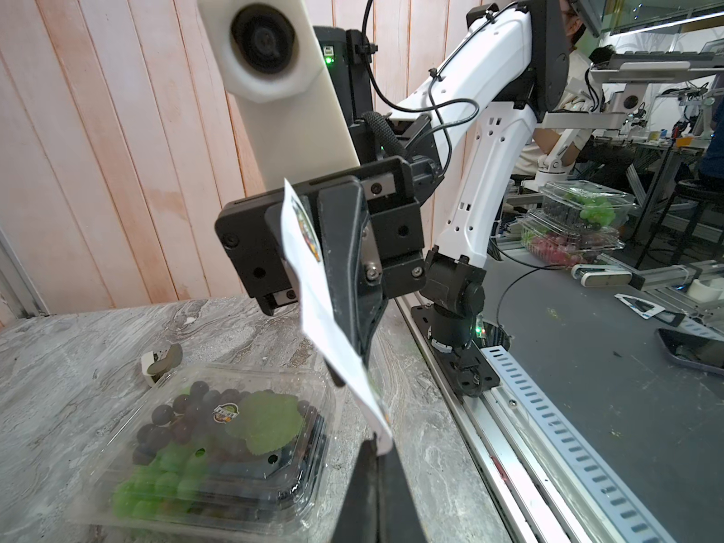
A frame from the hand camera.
the grape box at (x=214, y=441) depth: 29 centimeters
pixel (x=681, y=292) camera range: 59 centimeters
the round sticker at (x=226, y=412) ↔ pixel (x=196, y=185) distance: 46 centimeters
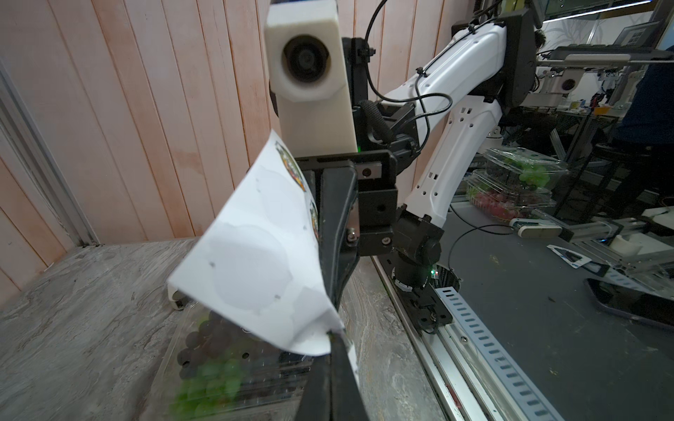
the grape box at (x=208, y=368) depth: 27 centimeters
the white sticker sheet at (x=256, y=255) camera range: 6 centimeters
the grape box at (x=208, y=368) ↔ the white sticker sheet at (x=256, y=255) distance: 29 centimeters
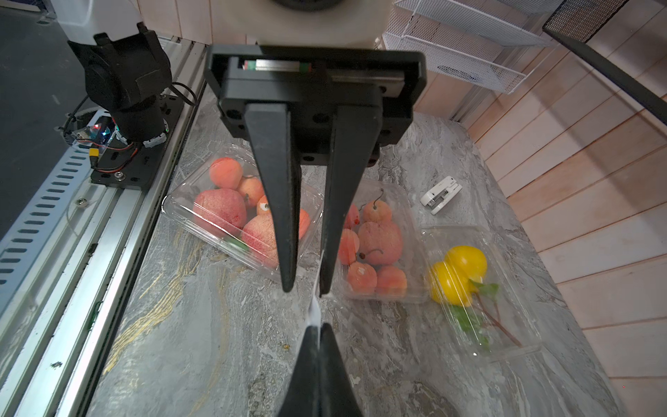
the yellow-fruit box at (x=466, y=278) depth: 33 centimeters
pixel (x=126, y=137) camera range: 35 centimeters
pixel (x=126, y=137) ↔ the yellow-fruit box at (x=466, y=278) distance: 53 centimeters
